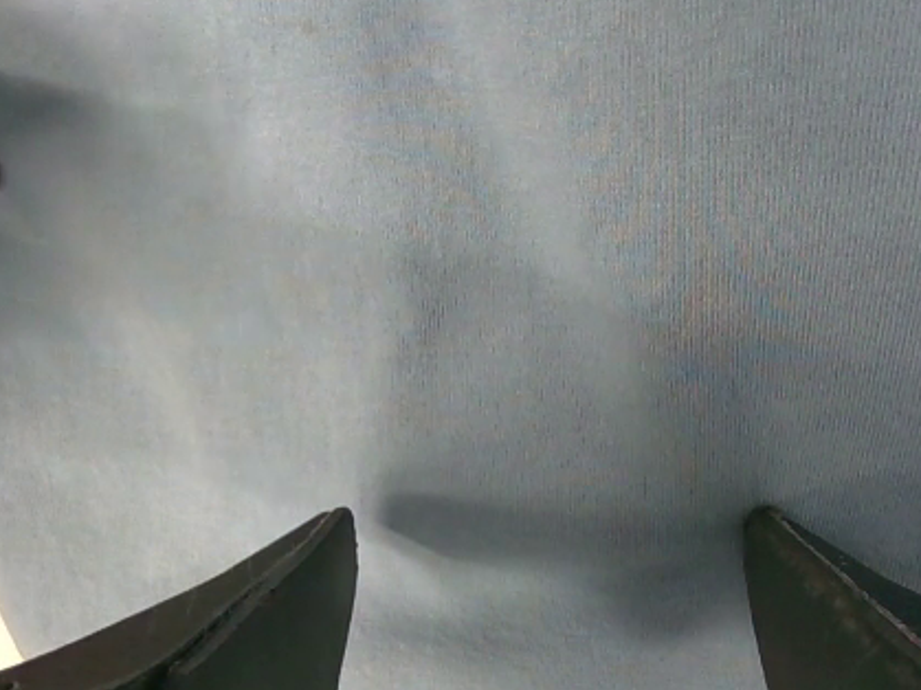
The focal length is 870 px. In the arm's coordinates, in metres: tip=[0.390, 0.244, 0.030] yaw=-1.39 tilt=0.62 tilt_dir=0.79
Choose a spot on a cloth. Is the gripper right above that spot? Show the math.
Cloth: pixel (548, 229)
Spot straight below the gripper: (553, 529)
Gap right in the image: about 0.001 m
Gap up in the image: about 0.052 m
Image right, in the arm's axes = (cos(yaw), sin(yaw)) = (cos(-1.39), sin(-1.39)) = (0.180, -0.984)
Image up, in the arm's axes = (-sin(yaw), cos(yaw)) = (0.984, 0.180)
Move = gap right * image right + gap up * image up = 0.001 * (0.180, -0.984) + 0.052 * (0.984, 0.180) = (0.051, 0.008) m
New position = tip + move = (0.390, 0.244) + (0.051, 0.008) = (0.441, 0.252) m
Length of the move = sqrt(0.051^2 + 0.008^2) = 0.052 m
Lined up (within 0.02 m)? 0.052 >= 0.02, so no
